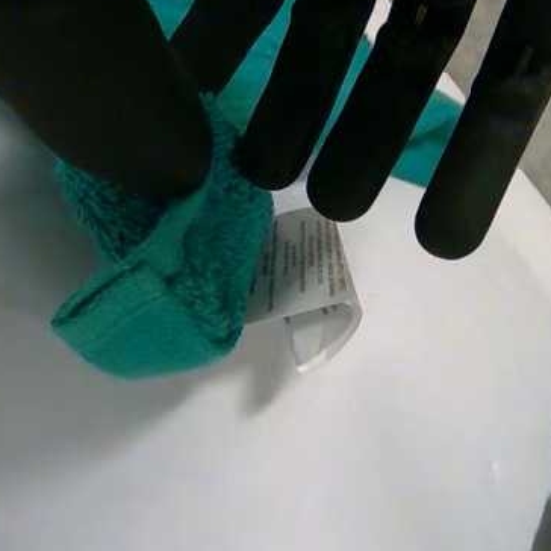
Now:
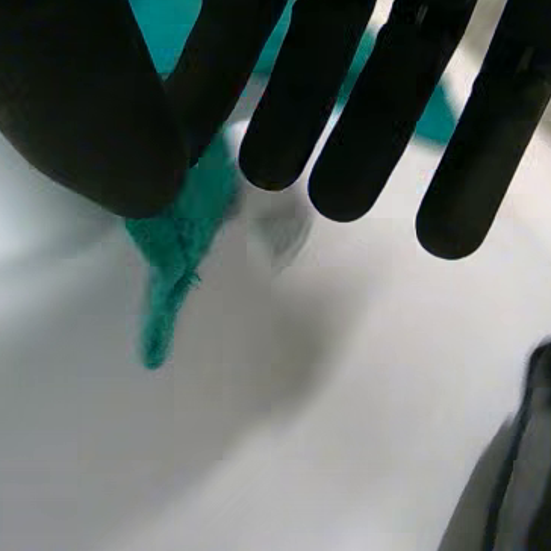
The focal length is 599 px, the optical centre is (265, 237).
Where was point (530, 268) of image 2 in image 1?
[538, 323]
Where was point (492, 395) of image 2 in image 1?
[528, 462]
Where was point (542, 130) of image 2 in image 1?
[534, 181]
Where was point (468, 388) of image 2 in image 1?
[508, 455]
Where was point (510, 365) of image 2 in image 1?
[538, 428]
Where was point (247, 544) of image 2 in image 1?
out of view
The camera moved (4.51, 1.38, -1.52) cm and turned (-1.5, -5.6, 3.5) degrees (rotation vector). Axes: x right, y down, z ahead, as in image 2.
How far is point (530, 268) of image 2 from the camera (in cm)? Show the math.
In image 1: (538, 323)
Lens distortion: small
Without the rotation = (538, 323) rotated by (1.5, 5.6, -3.5) degrees = (616, 292)
Shift in x = 616 − 530 = 86 px
Pixels from centre = 616 − 265 = 351 px
Depth = (focal length × move right − pixels from centre × move ahead) ÷ shift = (599 × 4.51 − 351 × (-1.52)) ÷ 86 = (2701.49 − (-533.52)) ÷ 86 = 3235.01 ÷ 86 = 37.6 cm
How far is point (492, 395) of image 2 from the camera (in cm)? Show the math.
In image 1: (528, 462)
Lens distortion: small
Without the rotation = (528, 462) rotated by (1.5, 5.6, -3.5) degrees = (612, 436)
Shift in x = 612 − 492 = 120 px
Pixels from centre = 612 − 265 = 347 px
Depth = (focal length × move right − pixels from centre × move ahead) ÷ shift = (599 × 4.51 − 347 × (-1.52)) ÷ 120 = (2701.49 − (-527.44)) ÷ 120 = 3228.93 ÷ 120 = 26.9 cm
